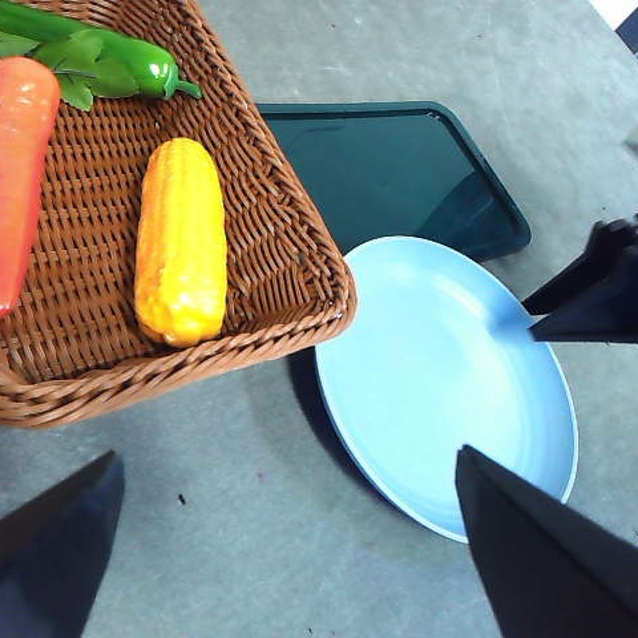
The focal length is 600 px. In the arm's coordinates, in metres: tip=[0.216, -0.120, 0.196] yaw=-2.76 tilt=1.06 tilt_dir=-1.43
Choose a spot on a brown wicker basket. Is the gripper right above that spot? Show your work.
Brown wicker basket: at (71, 358)
Going straight down, the gripper lands at: (131, 628)
Gap right in the picture ≈ -0.050 m
Gap up in the picture ≈ 0.109 m
Picture right, in the arm's axes = (cos(yaw), sin(yaw)) = (cos(-2.76), sin(-2.76)) = (-0.928, -0.372)
Picture up, in the arm's axes = (-sin(yaw), cos(yaw)) = (0.372, -0.928)
Move = gap right × picture right + gap up × picture up = -0.050 × (-0.928, -0.372) + 0.109 × (0.372, -0.928) = (0.087, -0.083) m
New position = tip + move = (0.216, -0.120) + (0.087, -0.083) = (0.303, -0.203) m
Length of the move = √(0.087² + (-0.083)²) = 0.120 m
Lined up (within 0.02 m)? 0.120 ≥ 0.02, so no
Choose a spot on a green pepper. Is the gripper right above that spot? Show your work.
Green pepper: at (93, 60)
Going straight down, the gripper lands at: (131, 628)
Gap right in the picture ≈ -0.078 m
Gap up in the picture ≈ 0.273 m
Picture right, in the arm's axes = (cos(yaw), sin(yaw)) = (cos(-2.76), sin(-2.76)) = (-0.928, -0.372)
Picture up, in the arm's axes = (-sin(yaw), cos(yaw)) = (0.372, -0.928)
Move = gap right × picture right + gap up × picture up = -0.078 × (-0.928, -0.372) + 0.273 × (0.372, -0.928) = (0.174, -0.224) m
New position = tip + move = (0.216, -0.120) + (0.174, -0.224) = (0.390, -0.344) m
Length of the move = √(0.174² + (-0.224)²) = 0.284 m
Lined up (within 0.02 m)? 0.284 ≥ 0.02, so no
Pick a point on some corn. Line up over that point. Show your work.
Corn: at (180, 278)
Going straight down, the gripper lands at: (131, 628)
Gap right in the picture ≈ -0.012 m (measured parallel to the ground, though from here the point appears right of the landing spot)
Gap up in the picture ≈ 0.135 m
Picture right, in the arm's axes = (cos(yaw), sin(yaw)) = (cos(-2.76), sin(-2.76)) = (-0.928, -0.372)
Picture up, in the arm's axes = (-sin(yaw), cos(yaw)) = (0.372, -0.928)
Move = gap right × picture right + gap up × picture up = -0.012 × (-0.928, -0.372) + 0.135 × (0.372, -0.928) = (0.061, -0.121) m
New position = tip + move = (0.216, -0.120) + (0.061, -0.121) = (0.277, -0.241) m
Length of the move = √(0.061² + (-0.121)²) = 0.136 m
Lined up before the move (within 0.02 m)? 0.136 ≥ 0.02, so no
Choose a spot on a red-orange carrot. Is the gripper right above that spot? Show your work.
Red-orange carrot: at (20, 92)
Going straight down, the gripper lands at: (131, 628)
Gap right in the picture ≈ -0.104 m
Gap up in the picture ≈ 0.219 m
Picture right, in the arm's axes = (cos(yaw), sin(yaw)) = (cos(-2.76), sin(-2.76)) = (-0.928, -0.372)
Picture up, in the arm's axes = (-sin(yaw), cos(yaw)) = (0.372, -0.928)
Move = gap right × picture right + gap up × picture up = -0.104 × (-0.928, -0.372) + 0.219 × (0.372, -0.928) = (0.178, -0.165) m
New position = tip + move = (0.216, -0.120) + (0.178, -0.165) = (0.394, -0.285) m
Length of the move = √(0.178² + (-0.165)²) = 0.243 m
Lined up (within 0.02 m)? 0.243 ≥ 0.02, so no
